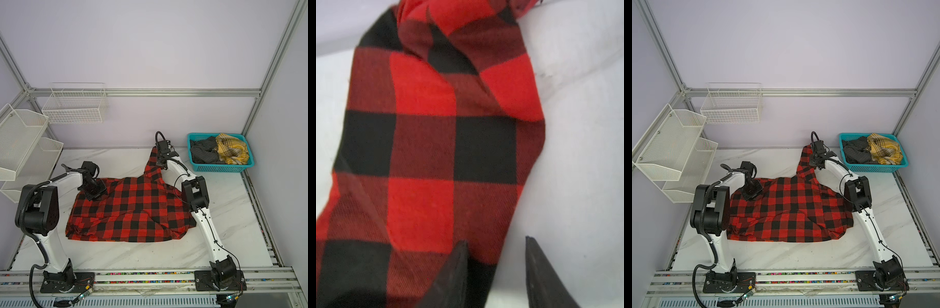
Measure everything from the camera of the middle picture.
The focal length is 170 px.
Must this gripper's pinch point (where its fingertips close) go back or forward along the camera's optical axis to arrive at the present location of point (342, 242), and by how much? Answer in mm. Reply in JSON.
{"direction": "forward", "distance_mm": 22}

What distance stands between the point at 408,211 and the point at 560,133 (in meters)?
0.101

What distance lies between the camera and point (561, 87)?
10.2 centimetres

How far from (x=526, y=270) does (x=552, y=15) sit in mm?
151

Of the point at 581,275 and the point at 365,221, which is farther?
the point at 365,221

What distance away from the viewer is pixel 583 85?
0.322ft

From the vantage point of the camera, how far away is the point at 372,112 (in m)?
0.124

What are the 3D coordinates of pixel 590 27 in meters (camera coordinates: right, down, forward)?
(0.079, -0.078, 0.101)

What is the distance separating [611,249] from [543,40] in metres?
0.125

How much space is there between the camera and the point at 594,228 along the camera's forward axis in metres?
0.087

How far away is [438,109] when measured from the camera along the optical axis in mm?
114

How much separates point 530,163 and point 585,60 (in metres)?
0.072

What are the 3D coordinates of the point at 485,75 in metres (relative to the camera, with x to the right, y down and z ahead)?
(0.010, -0.045, 0.104)

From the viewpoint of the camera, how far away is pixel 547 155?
0.099 metres

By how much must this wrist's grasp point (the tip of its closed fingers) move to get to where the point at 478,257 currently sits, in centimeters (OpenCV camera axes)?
(-0.8, 0.5, 0.3)

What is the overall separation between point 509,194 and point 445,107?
2.51 inches

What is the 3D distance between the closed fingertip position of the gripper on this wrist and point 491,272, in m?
0.015

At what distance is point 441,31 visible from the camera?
0.112m

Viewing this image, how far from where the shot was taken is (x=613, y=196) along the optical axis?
0.086m

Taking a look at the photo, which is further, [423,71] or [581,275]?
[423,71]

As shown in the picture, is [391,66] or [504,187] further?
[391,66]

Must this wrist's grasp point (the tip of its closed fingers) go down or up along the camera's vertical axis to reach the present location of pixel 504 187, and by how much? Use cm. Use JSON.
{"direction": "up", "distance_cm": 3.0}

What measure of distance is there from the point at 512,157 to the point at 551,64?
0.063 metres

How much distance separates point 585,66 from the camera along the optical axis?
99 mm

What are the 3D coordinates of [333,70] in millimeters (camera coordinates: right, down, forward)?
(-106, -63, 153)
